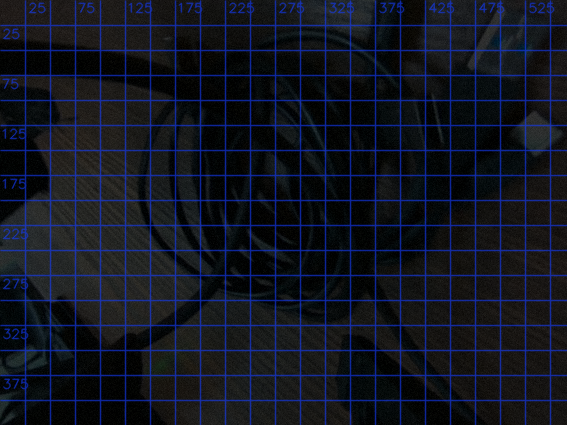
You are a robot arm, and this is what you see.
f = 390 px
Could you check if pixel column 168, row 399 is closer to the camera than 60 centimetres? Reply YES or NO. YES
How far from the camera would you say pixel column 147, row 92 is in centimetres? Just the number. 19.3
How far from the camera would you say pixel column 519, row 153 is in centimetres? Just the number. 9.7
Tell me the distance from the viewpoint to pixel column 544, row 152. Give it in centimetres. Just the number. 9.7
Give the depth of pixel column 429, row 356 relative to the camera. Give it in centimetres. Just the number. 13.8
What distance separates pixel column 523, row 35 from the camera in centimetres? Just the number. 8.8
